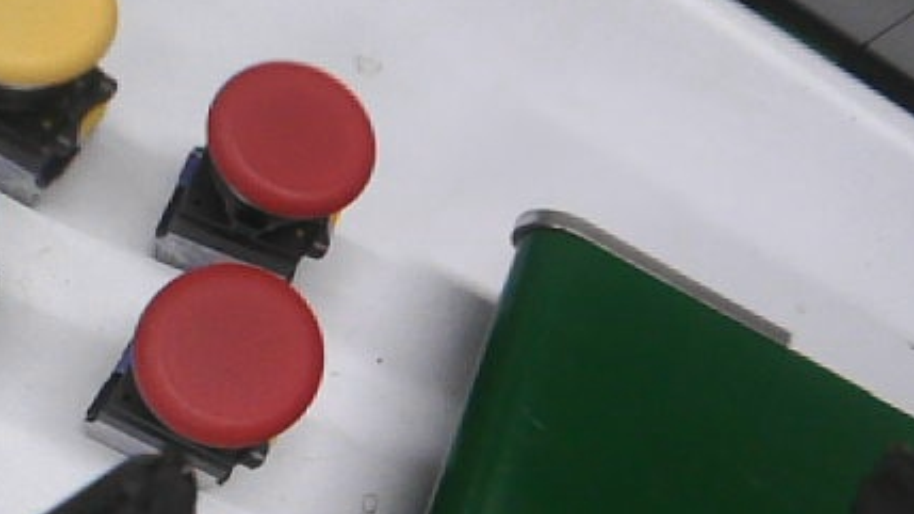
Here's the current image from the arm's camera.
If I poke the red button seen at 226,340 on its left side, will it slide toward the centre of the photo? Answer: yes
To move the red button seen at 226,340 to the centre of the picture, should it be slid right or left? Answer: right
